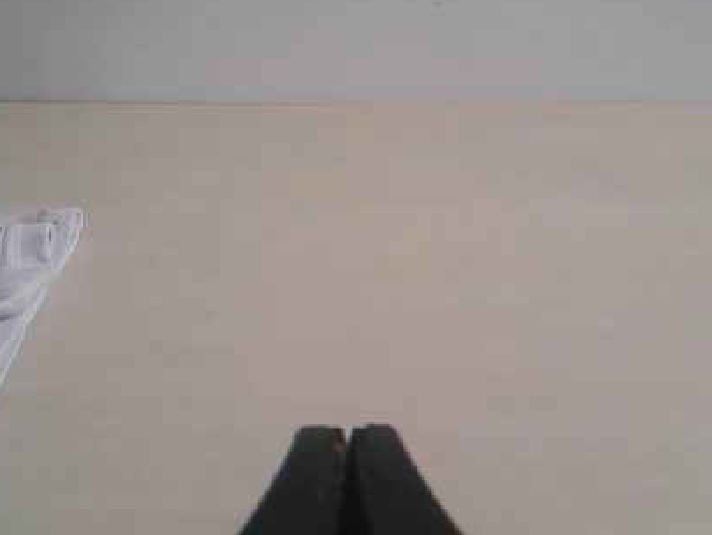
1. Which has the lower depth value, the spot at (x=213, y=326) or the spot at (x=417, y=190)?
spot at (x=213, y=326)
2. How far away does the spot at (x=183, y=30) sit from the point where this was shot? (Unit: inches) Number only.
24.9
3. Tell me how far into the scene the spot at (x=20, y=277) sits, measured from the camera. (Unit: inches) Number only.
18.3
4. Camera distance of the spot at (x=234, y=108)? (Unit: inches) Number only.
26.0
